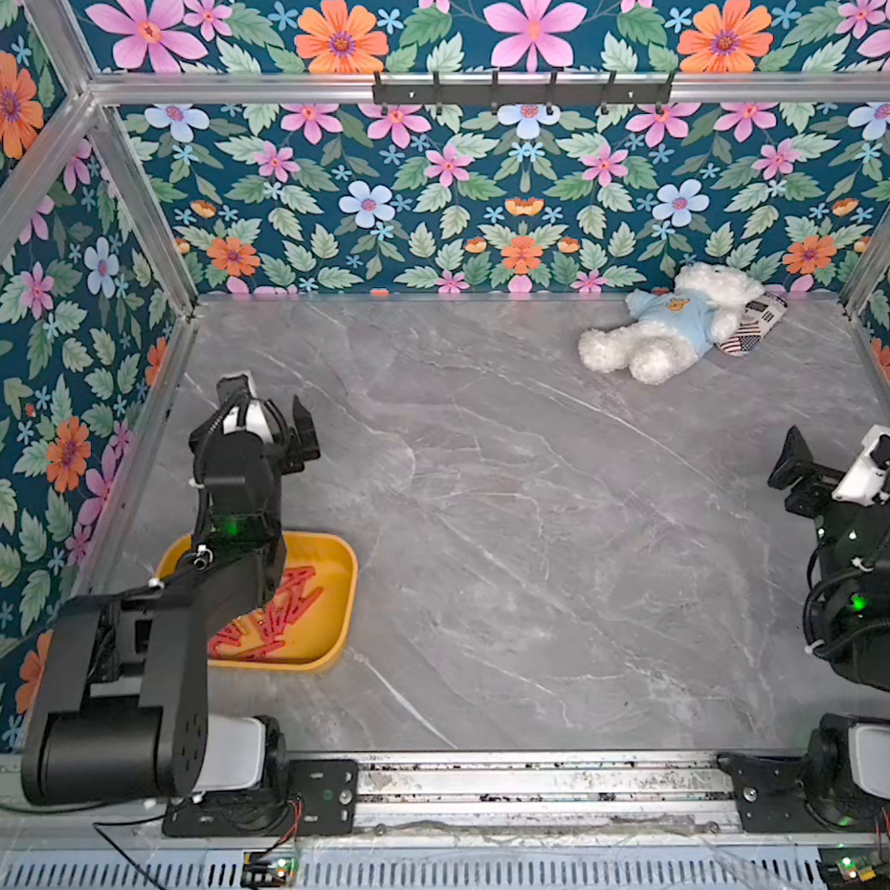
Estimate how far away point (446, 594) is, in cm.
90.0
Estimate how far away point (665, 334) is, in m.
1.08
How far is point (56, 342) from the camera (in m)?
0.93
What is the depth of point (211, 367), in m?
1.13
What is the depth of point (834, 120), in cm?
100.3
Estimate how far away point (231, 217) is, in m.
1.14
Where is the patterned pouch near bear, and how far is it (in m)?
(760, 314), 1.159 m
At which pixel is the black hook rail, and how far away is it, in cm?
(391, 91), 93.4 cm
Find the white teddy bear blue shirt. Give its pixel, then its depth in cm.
(662, 334), 108.4 cm
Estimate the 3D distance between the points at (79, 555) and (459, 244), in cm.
73.0
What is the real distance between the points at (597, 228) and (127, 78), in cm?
72.1
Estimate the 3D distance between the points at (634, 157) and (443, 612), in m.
0.71
